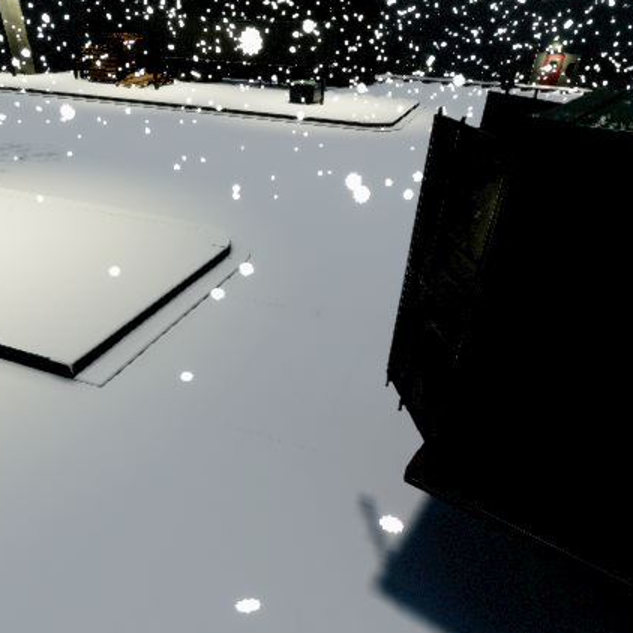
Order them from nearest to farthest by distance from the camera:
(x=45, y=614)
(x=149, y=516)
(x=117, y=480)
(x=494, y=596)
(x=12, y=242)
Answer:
(x=45, y=614), (x=494, y=596), (x=149, y=516), (x=117, y=480), (x=12, y=242)

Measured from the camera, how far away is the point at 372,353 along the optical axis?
23.3ft

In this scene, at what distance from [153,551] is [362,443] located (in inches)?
99.0

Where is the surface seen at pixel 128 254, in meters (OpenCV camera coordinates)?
(-3.56, -1.14, 9.04)

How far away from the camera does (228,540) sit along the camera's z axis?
4.19 m

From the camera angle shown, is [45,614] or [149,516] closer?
[45,614]

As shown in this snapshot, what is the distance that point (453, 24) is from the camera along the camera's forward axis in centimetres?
4560

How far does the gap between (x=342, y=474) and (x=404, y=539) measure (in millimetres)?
935

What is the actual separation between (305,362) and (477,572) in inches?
138

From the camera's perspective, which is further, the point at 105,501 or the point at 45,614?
the point at 105,501

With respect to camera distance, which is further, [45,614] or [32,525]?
[32,525]

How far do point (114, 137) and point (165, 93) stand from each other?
1149 cm

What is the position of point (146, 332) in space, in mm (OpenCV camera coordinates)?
(-2551, 255, 7052)

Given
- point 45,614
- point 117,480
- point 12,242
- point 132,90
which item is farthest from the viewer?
point 132,90

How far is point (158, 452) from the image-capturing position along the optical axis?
5.08m

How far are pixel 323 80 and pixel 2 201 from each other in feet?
67.9

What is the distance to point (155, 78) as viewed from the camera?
30496 millimetres

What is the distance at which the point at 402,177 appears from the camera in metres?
16.2

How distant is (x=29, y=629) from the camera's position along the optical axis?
11.1ft

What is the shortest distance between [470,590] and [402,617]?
0.67 metres

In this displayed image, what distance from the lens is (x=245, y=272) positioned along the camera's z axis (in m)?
5.13

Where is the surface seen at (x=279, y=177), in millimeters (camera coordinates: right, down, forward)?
(-1183, -4223, 15413)

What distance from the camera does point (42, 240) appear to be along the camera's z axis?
935 centimetres
